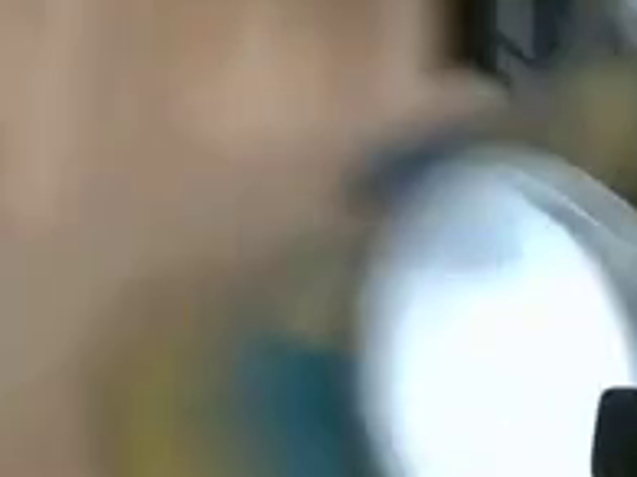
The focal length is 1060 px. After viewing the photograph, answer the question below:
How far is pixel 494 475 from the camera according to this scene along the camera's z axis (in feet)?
0.507

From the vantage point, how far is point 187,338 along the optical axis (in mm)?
204

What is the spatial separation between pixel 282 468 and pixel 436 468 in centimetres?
2.9

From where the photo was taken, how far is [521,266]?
0.169 metres

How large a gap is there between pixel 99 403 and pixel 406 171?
9.3cm

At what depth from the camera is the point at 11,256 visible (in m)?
0.219

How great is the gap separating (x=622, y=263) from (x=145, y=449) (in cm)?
9.6

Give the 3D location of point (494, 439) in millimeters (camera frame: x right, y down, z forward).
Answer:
(25, 29, 156)

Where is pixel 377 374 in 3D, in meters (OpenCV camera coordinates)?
(0.007, 0.019, 0.148)

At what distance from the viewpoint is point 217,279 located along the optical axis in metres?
0.249

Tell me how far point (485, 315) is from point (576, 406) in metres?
0.022

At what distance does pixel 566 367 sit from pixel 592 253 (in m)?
0.022

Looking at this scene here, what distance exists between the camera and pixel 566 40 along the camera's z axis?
54.5cm

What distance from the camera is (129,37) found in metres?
0.415

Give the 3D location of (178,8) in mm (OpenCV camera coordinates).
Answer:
(-59, -94, 431)

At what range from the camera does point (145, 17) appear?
42.1 cm

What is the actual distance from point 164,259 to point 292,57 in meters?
0.236

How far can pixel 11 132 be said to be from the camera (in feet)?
1.242
